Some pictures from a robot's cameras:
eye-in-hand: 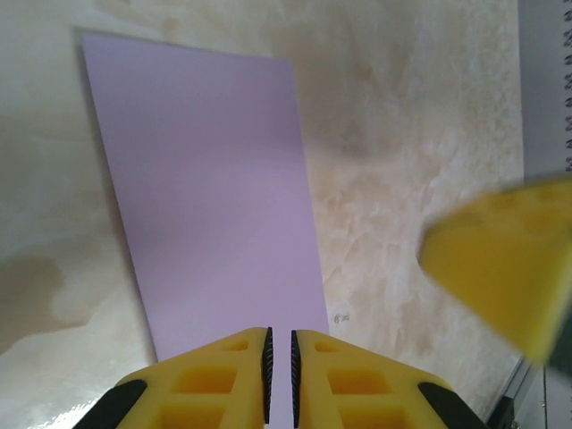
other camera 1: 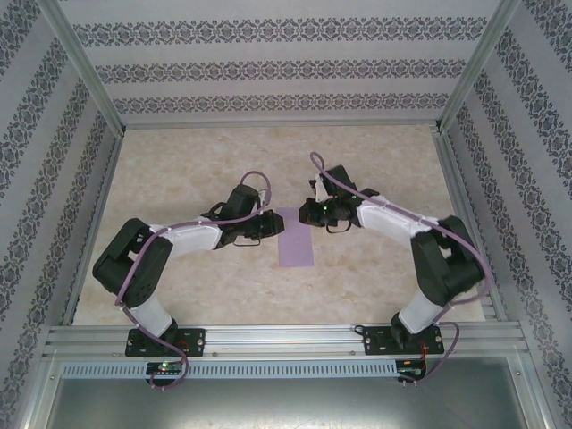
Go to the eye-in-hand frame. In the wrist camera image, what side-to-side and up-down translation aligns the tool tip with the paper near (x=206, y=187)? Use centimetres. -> left by 3.1 cm and up by 1.9 cm
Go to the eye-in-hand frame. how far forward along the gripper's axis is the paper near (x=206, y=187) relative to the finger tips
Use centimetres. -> 6.5 cm
